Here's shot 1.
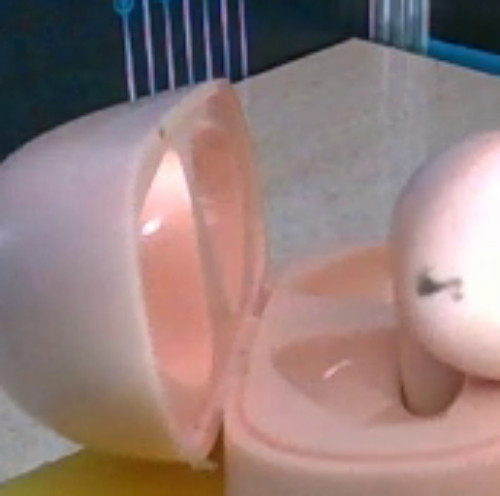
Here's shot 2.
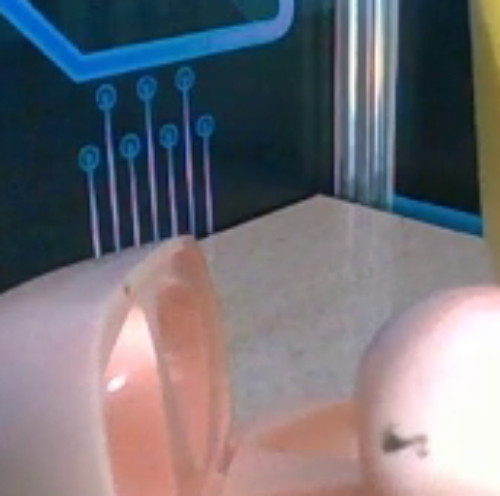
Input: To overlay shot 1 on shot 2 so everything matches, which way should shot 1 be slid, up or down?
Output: down
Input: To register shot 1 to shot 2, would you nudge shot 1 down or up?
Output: down
